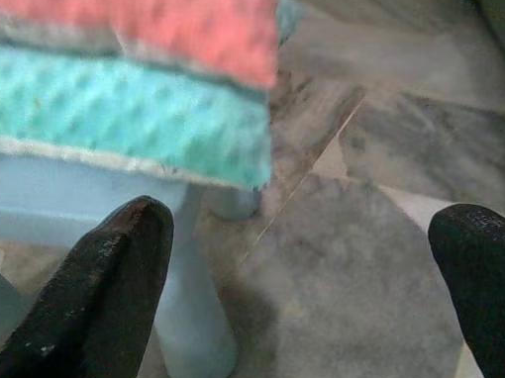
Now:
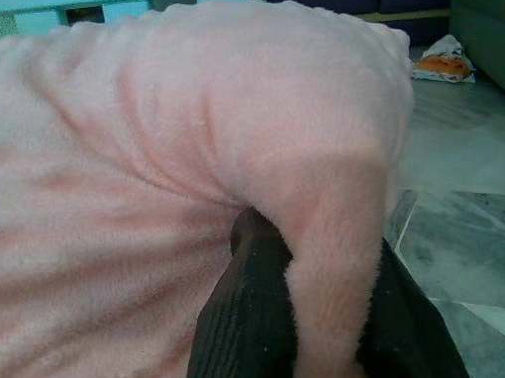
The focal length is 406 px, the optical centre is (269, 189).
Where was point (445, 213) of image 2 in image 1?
[386, 110]
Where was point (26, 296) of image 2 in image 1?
out of view
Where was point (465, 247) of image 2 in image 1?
[395, 142]
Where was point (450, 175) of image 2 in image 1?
[400, 77]
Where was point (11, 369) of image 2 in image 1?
out of view
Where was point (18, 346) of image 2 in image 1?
out of view
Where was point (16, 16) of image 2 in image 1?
out of view
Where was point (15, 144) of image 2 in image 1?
out of view
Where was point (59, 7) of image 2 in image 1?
out of view
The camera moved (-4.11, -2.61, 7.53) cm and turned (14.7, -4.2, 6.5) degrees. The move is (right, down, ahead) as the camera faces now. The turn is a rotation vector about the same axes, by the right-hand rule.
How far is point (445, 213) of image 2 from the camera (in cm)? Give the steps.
Same point in image 1: (386, 110)
Lens distortion: small
Without the rotation = (386, 110) rotated by (-14.7, 4.2, -6.5) degrees = (412, 200)
Shift in x = 412 - 445 = -33 px
Pixels from centre = 412 - 269 = 143 px
Depth = (focal length * move right - pixels from centre * move ahead) / shift = (406 * (-4.11) - 143 * 7.53) / (-33) = (-1668.66 - 1076.79) / (-33) = -2745.45 / (-33) = 83.2 cm
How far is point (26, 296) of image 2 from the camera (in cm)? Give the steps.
Same point in image 1: out of view, so can't triangulate
Depth by eye ≈ 9.3 cm
